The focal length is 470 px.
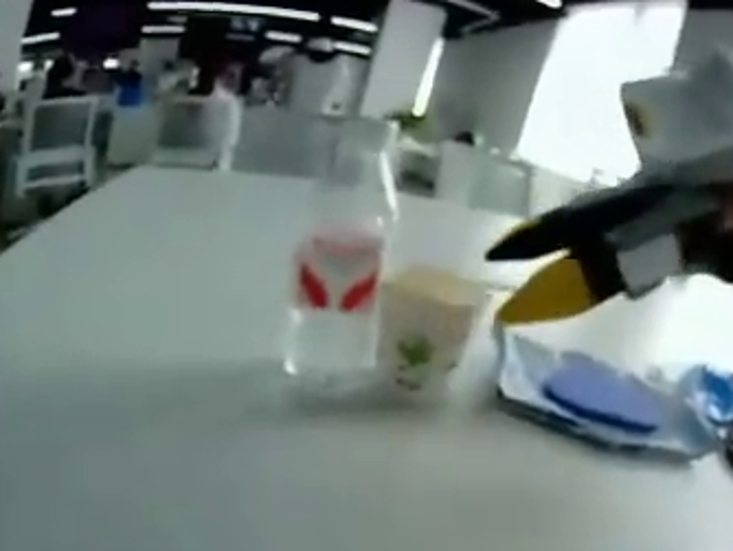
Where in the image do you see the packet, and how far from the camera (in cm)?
(595,396), 34.3 cm

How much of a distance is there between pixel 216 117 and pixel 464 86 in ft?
13.210

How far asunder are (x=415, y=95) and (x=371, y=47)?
0.859 meters

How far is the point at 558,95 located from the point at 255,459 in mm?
4539

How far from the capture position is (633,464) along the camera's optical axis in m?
0.279

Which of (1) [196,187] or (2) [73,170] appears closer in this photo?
(1) [196,187]

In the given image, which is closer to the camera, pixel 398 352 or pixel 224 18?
pixel 398 352

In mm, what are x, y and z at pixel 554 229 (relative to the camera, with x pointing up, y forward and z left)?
(31, 266, -111)

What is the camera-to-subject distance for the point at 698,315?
79.3cm

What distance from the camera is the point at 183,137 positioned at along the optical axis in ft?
7.506

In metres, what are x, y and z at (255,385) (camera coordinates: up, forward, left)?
(-0.070, 0.298, 0.075)

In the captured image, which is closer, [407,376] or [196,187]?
[407,376]

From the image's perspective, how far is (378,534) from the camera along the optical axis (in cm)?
19.7

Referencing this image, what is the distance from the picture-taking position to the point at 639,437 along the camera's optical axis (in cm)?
30.3

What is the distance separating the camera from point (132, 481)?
198 millimetres

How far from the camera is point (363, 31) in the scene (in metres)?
5.330

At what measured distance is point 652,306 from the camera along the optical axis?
0.729 metres

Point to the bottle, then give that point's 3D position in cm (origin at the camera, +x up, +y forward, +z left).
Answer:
[339, 279], at (-0.2, 26.4, 1.5)

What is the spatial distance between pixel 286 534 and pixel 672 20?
4.023 metres
